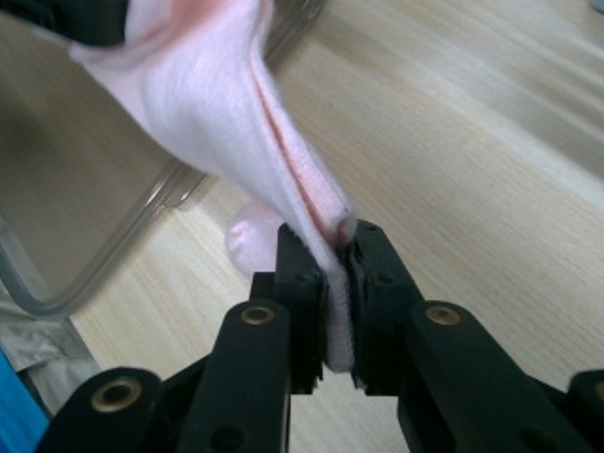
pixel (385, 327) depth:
0.076 m
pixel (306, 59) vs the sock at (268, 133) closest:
the sock at (268, 133)
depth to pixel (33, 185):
0.227 m
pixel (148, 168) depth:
0.201 m
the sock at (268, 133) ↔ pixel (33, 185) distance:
0.197 m
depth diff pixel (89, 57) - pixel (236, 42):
0.037 m
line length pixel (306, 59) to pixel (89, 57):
0.087 m
